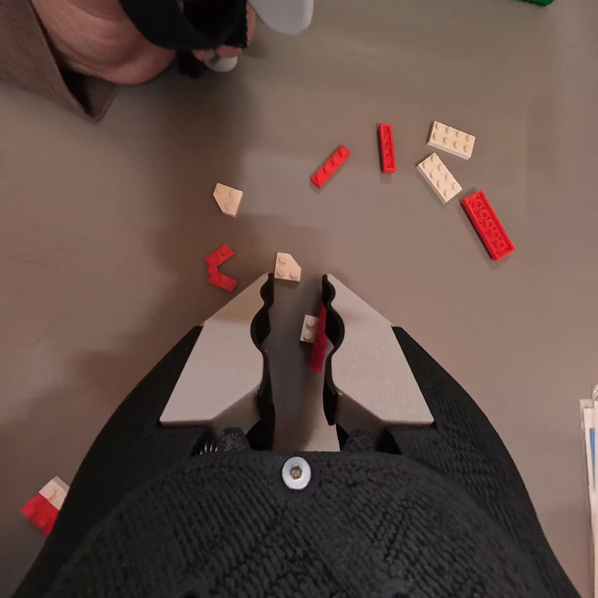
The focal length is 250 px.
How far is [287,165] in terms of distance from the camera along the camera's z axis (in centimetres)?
16.2

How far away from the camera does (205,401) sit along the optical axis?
2.69 inches

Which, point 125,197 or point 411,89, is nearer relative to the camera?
point 125,197

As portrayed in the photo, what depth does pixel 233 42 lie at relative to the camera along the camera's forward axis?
9.7cm

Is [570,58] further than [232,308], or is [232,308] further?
[570,58]

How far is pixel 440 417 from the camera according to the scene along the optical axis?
6.4 centimetres

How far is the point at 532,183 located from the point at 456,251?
8.3 cm

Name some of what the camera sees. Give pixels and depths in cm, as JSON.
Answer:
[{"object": "tan wedge plate", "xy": [287, 267], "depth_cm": 15.6}, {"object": "grey table", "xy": [129, 323], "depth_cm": 14.4}, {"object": "angled red build", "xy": [220, 254], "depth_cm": 15.0}, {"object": "red-and-tan build", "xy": [45, 508], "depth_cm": 12.8}]

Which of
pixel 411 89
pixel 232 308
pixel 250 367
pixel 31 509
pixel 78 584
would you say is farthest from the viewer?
pixel 411 89

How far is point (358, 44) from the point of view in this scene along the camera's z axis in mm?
175

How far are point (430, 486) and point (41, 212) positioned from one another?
0.212m

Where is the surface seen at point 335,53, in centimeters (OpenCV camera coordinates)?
(2.5, -16.9, 17.2)

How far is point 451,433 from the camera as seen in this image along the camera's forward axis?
6.1cm

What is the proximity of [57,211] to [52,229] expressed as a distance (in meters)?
0.010

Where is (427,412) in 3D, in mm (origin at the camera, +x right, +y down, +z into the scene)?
(33, 30, 65)

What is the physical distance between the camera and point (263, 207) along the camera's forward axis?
159mm

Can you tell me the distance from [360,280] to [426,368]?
0.304 ft

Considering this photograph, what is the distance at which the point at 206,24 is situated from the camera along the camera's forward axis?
0.083 m
